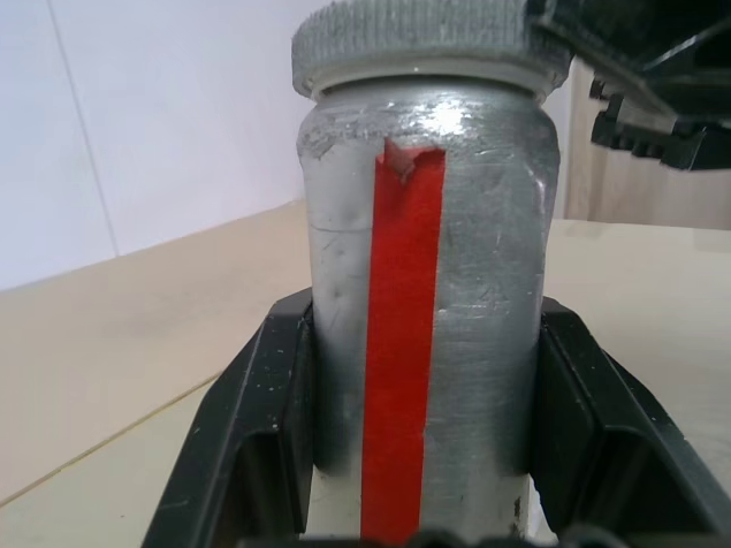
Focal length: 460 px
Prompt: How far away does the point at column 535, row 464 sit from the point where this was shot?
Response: Roughly 0.074 m.

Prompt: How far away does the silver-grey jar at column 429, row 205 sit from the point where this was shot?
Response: Roughly 0.061 m.

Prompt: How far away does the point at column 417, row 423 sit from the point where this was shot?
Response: Roughly 0.067 m.

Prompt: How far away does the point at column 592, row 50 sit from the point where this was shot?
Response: Roughly 0.061 m.

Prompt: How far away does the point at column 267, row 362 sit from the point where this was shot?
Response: Roughly 0.067 m.

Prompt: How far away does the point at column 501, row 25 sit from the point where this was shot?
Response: Roughly 0.057 m.

